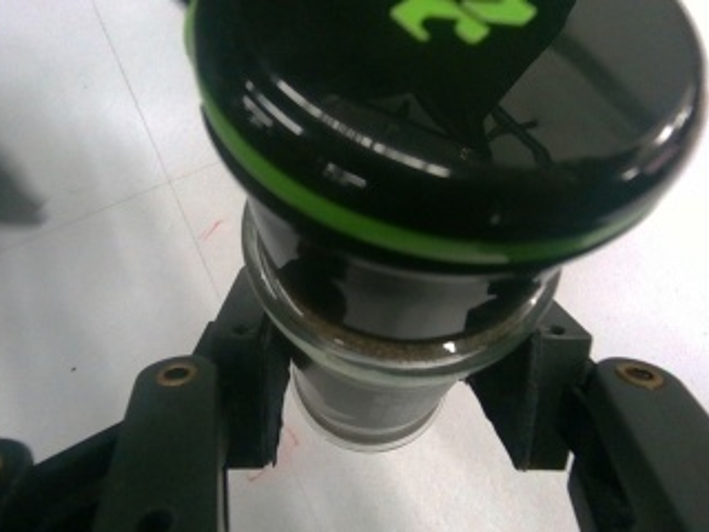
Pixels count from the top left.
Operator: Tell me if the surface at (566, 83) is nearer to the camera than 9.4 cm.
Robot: Yep
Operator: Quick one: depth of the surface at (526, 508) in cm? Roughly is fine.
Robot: 18 cm
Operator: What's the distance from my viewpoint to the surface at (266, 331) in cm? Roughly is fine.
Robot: 8 cm
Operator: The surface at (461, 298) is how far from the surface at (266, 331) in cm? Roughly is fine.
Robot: 4 cm
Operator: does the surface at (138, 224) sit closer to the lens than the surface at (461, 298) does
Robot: Nope
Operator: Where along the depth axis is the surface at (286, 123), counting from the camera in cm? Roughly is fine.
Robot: 4 cm
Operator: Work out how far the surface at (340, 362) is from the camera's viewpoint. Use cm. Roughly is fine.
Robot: 7 cm
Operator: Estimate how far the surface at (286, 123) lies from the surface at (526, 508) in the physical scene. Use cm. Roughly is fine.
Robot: 18 cm
